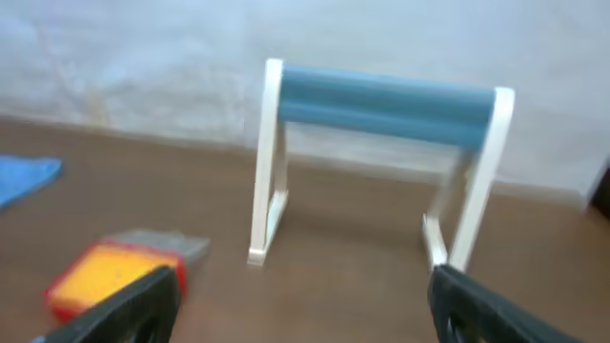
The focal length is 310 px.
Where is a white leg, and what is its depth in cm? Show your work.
Location: (268, 132)
Edge pixels: (256, 264), (274, 59)
Size in the image = √((274 - 256)² + (264 - 59)²) = 206 px
Physical size ≈ 30.0 cm
Depth = focal length · physical size / size in the image = 310 · 30.0 / 206 = 45.1 cm
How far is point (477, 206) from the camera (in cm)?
40.7
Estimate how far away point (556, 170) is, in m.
0.701
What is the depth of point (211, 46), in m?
0.675
